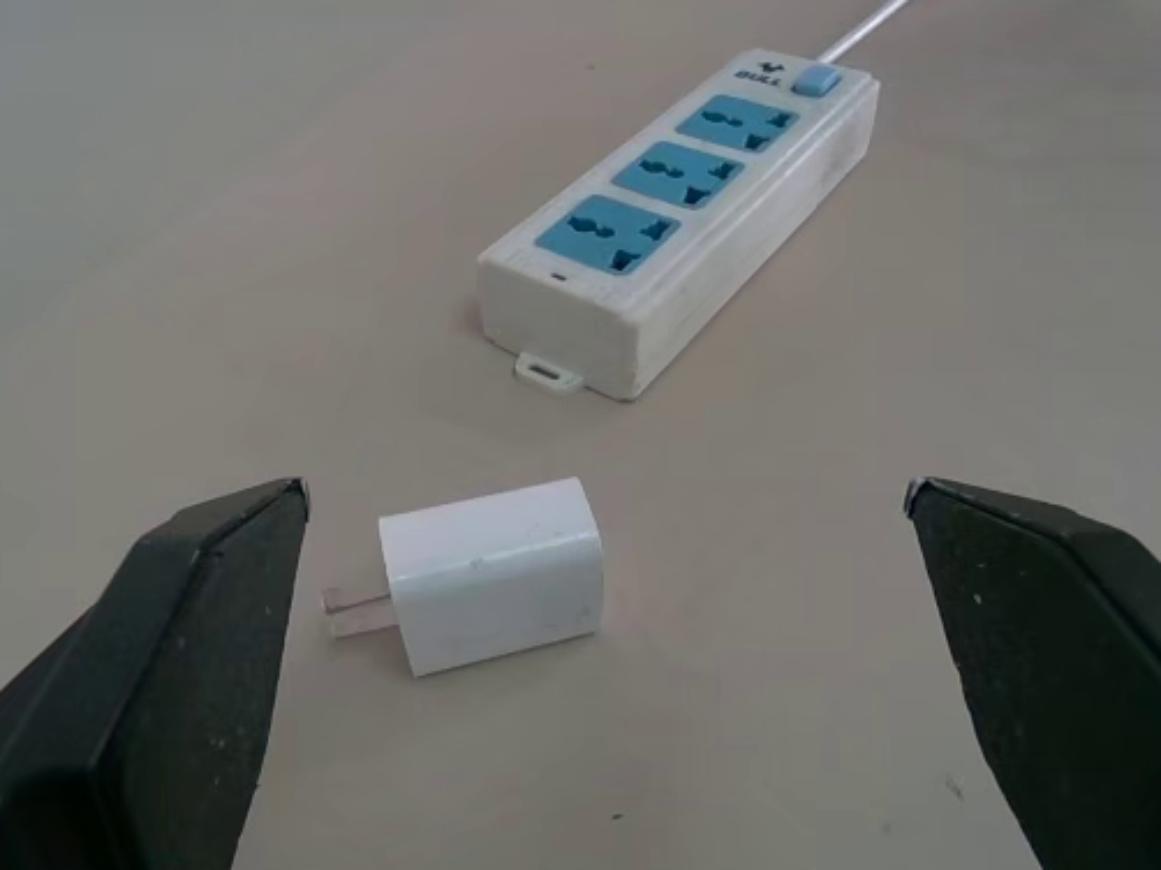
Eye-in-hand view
Which is further into the scene, the power strip at 683,225 or the white charger at 484,572?
I think the power strip.
I'm curious how wide the power strip at 683,225 is. In inches, please.
It's about 2.5in across.
